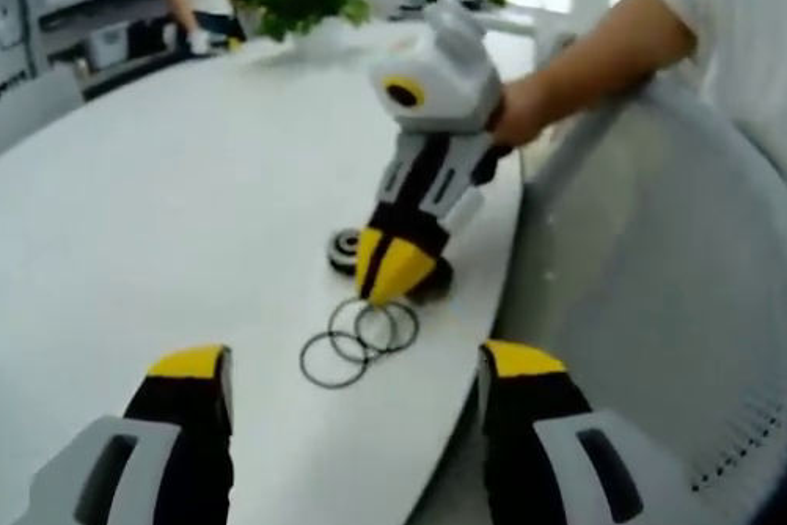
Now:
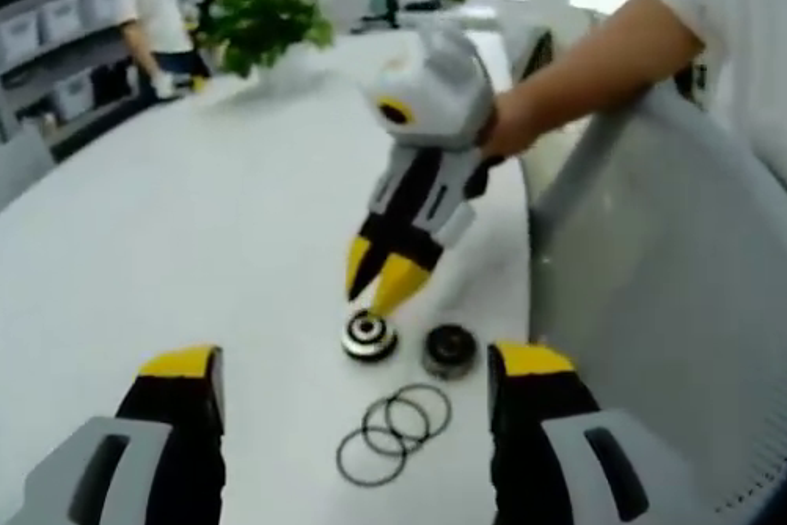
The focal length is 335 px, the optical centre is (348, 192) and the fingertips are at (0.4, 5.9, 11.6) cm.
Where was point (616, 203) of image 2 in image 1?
[610, 181]
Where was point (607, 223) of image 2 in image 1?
[600, 199]
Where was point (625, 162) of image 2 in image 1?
[623, 143]
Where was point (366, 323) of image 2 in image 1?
[352, 238]
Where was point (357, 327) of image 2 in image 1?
[343, 241]
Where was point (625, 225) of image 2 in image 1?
[618, 202]
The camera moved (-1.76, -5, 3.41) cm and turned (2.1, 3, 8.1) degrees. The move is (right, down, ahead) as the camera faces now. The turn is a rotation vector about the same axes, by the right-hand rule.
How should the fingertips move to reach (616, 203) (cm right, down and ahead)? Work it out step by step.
Same point in image 1: (610, 181)
Lens distortion: too large to triangulate
Depth by eye ≈ 21.3 cm
Right of the camera ≈ 22.4 cm
Down from the camera ≈ 0.9 cm
Offset = (right, down, depth) - fingertips = (22.4, 0.9, 21.3) - (0.4, 5.9, 11.6) = (22.0, -5.0, 9.7) cm
Is that point where the fingertips would close? no
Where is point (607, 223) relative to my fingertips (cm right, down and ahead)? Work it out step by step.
Same point in image 1: (600, 199)
Lens distortion: too large to triangulate
Depth by eye ≈ 21.8 cm
Right of the camera ≈ 21.7 cm
Down from the camera ≈ 2.6 cm
Offset = (right, down, depth) - fingertips = (21.7, 2.6, 21.8) - (0.4, 5.9, 11.6) = (21.3, -3.3, 10.2) cm
Is that point where the fingertips would close? no
